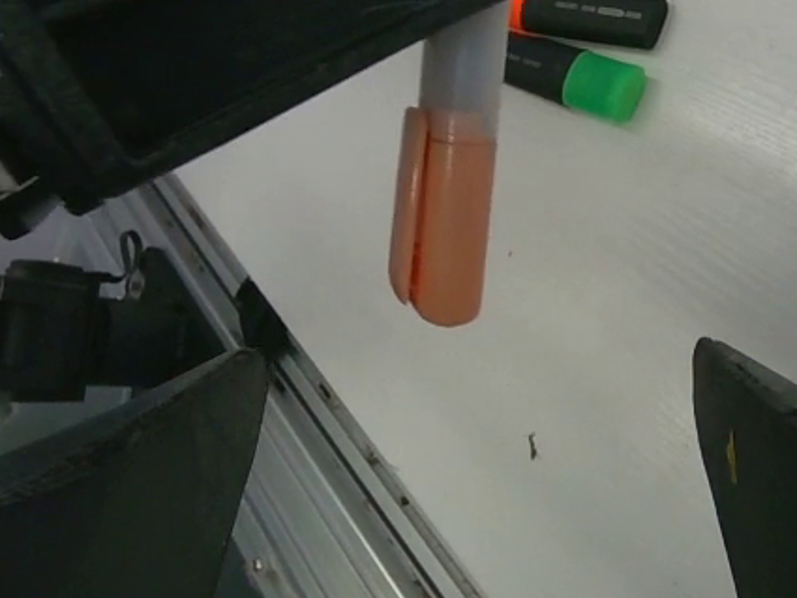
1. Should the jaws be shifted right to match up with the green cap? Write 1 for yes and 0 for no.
1
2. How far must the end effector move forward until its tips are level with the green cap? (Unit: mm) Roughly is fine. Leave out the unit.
183
